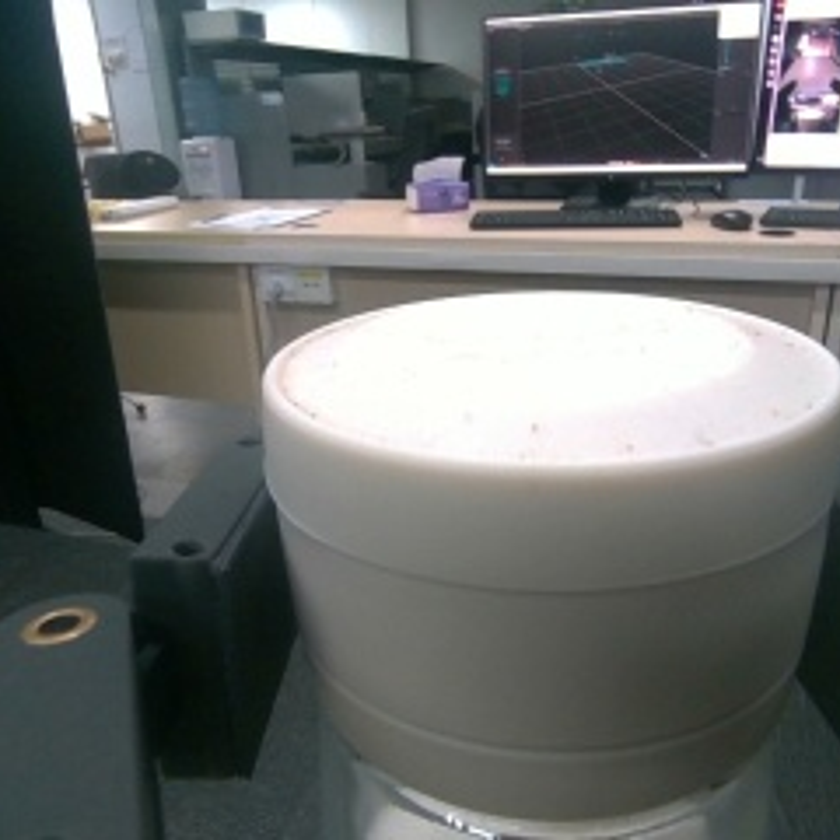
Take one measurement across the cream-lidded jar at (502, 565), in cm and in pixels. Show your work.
Real span ~ 5.0 cm
Edges: (288, 565), (820, 565)
Span in pixels = 820 - 288 = 532 px
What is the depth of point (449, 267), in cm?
153.1
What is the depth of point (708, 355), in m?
0.076
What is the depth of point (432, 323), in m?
0.088
